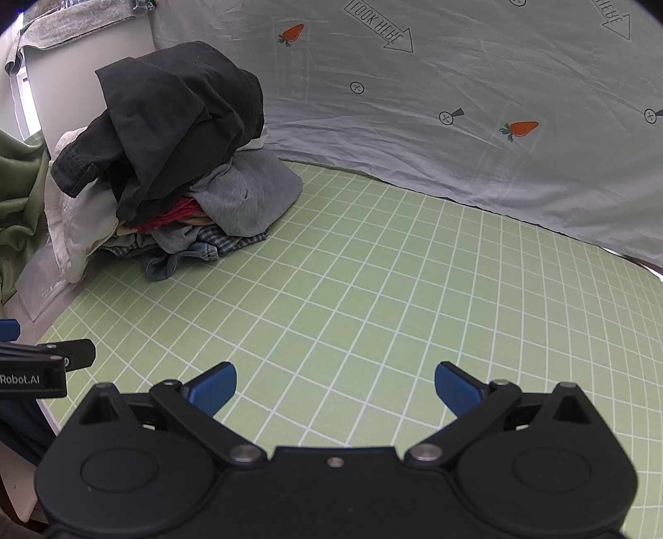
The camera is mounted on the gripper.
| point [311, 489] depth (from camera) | 46 millimeters |
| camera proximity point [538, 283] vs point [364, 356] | point [364, 356] |
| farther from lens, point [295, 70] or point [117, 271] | point [295, 70] |
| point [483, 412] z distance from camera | 69 millimeters |
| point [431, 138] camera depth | 540 millimeters |
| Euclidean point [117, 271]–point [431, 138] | 632 millimeters |
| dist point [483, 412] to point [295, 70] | 705 millimeters |
